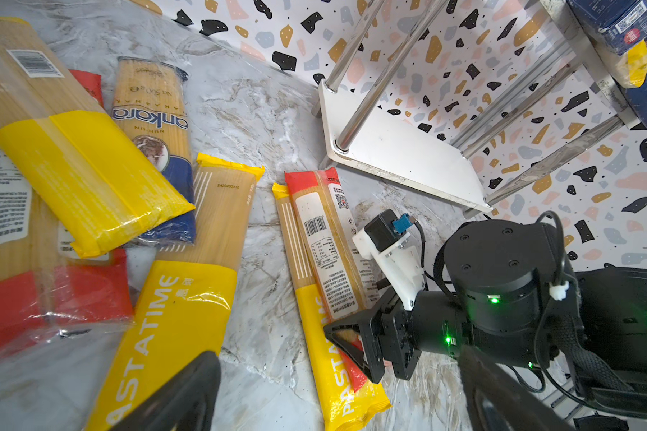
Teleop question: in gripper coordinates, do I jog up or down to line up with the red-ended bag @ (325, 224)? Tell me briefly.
It's down in the gripper's frame.

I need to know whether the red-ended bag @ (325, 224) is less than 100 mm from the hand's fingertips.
no

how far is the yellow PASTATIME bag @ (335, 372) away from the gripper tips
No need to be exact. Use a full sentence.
The separation between the fingertips and the yellow PASTATIME bag @ (335, 372) measures 0.21 m.

